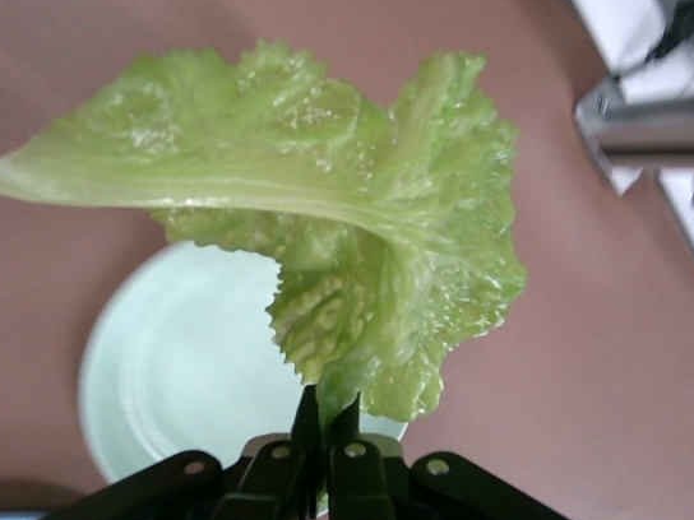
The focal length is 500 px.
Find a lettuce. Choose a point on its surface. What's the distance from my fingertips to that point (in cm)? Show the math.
Where the fingertips would meet: pixel (330, 433), depth ≈ 16.4 cm
Lettuce: pixel (380, 208), depth ≈ 13.7 cm
Ahead = object depth − fingertip depth = 13.7 − 16.4 = -2.7 cm
Right of the fingertips ≈ 1.6 cm
Down from the fingertips ≈ -7.3 cm
Total distance = √(ahead² + right² + down²) = √((-2.7)² + 1.6² + (-7.3)²) = 7.9 cm
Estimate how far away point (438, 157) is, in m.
0.142
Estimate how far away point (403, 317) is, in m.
0.149
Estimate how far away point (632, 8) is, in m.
0.357
